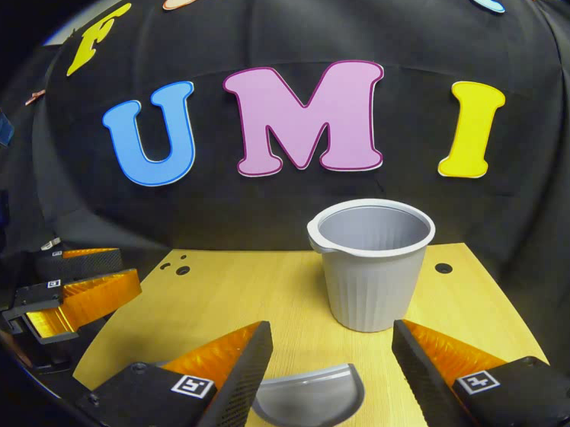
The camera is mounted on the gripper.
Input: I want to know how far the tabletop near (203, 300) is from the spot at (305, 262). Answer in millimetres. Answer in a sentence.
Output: Going straight from the tabletop near (203, 300) to the spot at (305, 262) covers 327mm.
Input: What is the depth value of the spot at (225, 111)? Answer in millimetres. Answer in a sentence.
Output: The range from the camera to the spot at (225, 111) is 550mm.
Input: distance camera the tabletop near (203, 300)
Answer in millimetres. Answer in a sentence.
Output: The estimated depth of the tabletop near (203, 300) from the camera is 609mm.
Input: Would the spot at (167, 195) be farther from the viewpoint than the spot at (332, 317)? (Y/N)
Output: Y
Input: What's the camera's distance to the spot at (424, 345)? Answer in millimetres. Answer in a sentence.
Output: The distance between the lens and the spot at (424, 345) is 91mm.
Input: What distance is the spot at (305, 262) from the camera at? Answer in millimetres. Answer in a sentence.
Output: From the viewpoint of this photo, the spot at (305, 262) is 722mm away.
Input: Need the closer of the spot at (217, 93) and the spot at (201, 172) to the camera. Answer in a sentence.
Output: Of the spot at (217, 93) and the spot at (201, 172), the one in front from the camera's view is the spot at (217, 93).
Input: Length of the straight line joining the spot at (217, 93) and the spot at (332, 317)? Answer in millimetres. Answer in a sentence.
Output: Going straight from the spot at (217, 93) to the spot at (332, 317) covers 663mm.
